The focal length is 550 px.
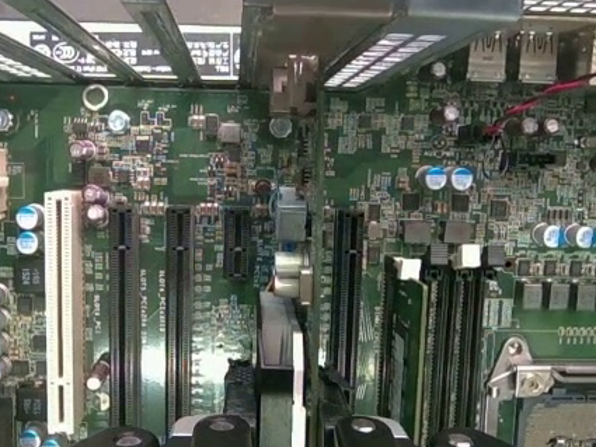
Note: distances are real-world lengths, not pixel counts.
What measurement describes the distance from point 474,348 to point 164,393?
4.68 inches

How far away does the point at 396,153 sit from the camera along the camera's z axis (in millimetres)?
206

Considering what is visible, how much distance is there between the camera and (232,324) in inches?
8.14

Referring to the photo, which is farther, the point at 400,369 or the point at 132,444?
the point at 400,369

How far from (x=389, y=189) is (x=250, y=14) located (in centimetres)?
12.0

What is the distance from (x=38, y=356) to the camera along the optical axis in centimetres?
20.0

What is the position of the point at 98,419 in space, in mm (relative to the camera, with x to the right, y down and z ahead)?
(-75, 74, 204)

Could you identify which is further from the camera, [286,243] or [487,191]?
[487,191]

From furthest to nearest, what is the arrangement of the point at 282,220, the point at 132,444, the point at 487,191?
the point at 487,191 > the point at 282,220 > the point at 132,444

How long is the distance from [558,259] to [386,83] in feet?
0.311

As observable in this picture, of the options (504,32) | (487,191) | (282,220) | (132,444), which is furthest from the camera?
(487,191)

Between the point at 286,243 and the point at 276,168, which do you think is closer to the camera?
the point at 286,243

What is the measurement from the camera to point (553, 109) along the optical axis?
21.0 cm

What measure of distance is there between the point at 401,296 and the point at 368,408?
49 mm

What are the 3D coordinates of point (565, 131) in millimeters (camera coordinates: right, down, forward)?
(100, -35, 212)

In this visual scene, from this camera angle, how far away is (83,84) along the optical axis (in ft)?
0.624

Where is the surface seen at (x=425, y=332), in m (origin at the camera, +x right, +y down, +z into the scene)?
(0.043, 0.037, 0.190)

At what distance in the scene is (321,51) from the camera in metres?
0.128

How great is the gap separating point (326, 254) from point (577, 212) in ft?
0.319

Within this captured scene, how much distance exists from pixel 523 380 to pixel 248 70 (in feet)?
0.511

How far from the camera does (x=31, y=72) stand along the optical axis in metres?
0.166

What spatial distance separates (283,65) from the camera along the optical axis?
0.148 metres

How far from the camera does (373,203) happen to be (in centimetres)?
20.7
